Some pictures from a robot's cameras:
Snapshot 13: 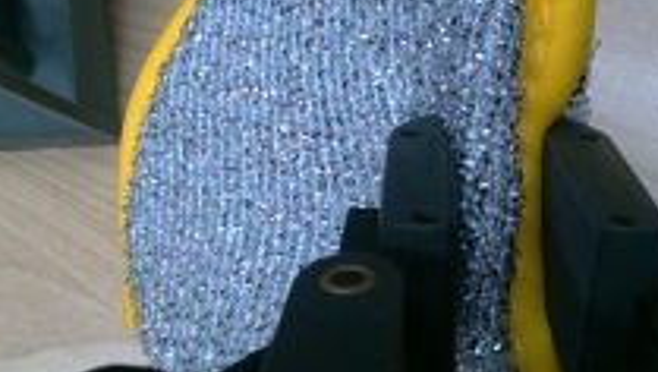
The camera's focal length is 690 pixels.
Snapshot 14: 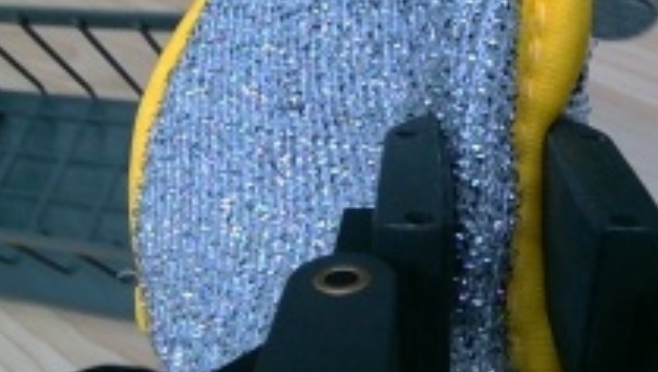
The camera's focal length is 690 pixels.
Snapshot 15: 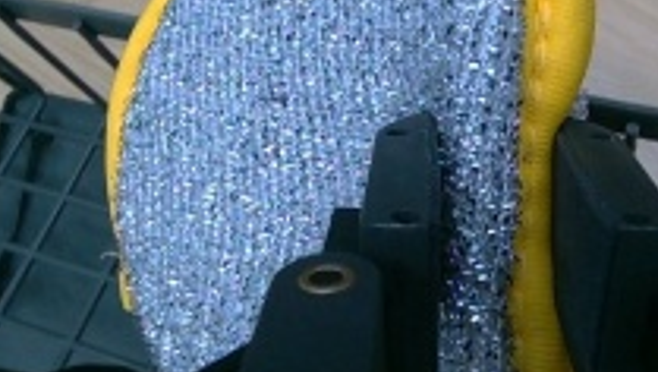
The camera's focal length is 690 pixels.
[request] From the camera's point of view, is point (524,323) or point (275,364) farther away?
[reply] point (524,323)
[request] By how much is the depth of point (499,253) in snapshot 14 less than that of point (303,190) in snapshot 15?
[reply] 2.4 centimetres
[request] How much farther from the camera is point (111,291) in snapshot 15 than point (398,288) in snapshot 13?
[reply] 15.5 centimetres
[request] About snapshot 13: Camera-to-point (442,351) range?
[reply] approximately 7.8 centimetres
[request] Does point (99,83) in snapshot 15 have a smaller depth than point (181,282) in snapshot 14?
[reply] no
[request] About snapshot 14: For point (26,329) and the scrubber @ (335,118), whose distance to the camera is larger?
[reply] point (26,329)
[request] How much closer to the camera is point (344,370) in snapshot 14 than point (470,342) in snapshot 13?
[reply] 3.0 centimetres
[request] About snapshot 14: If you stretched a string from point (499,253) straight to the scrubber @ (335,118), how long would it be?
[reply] approximately 3.6 centimetres
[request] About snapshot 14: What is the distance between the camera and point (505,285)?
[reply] approximately 9.0 centimetres
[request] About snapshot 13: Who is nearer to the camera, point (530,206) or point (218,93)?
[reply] point (530,206)
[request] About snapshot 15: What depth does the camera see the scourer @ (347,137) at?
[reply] approximately 11.0 centimetres
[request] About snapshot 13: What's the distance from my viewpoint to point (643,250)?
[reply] approximately 7.0 centimetres
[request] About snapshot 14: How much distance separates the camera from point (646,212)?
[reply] approximately 7.2 centimetres
